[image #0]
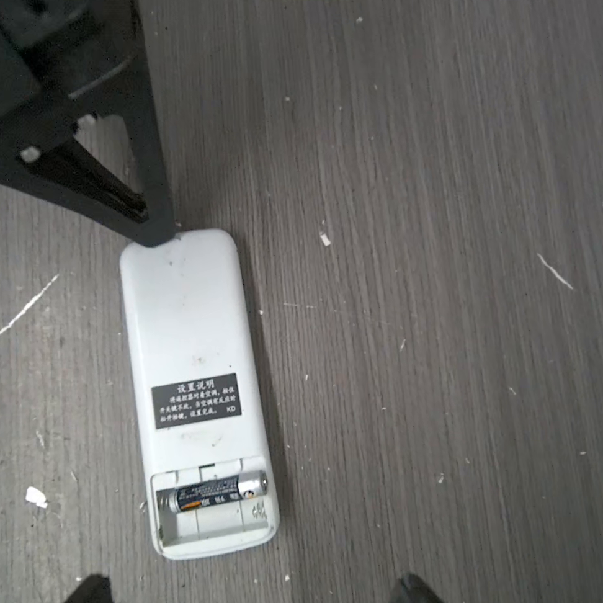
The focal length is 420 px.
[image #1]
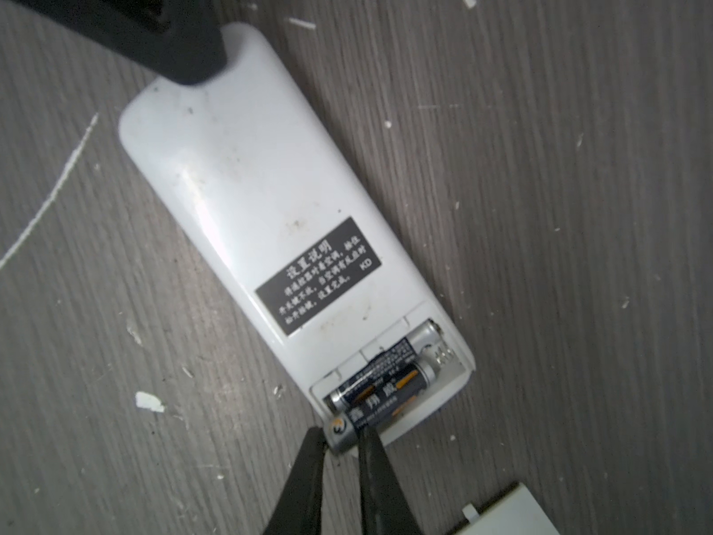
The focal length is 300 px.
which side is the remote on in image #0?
Left.

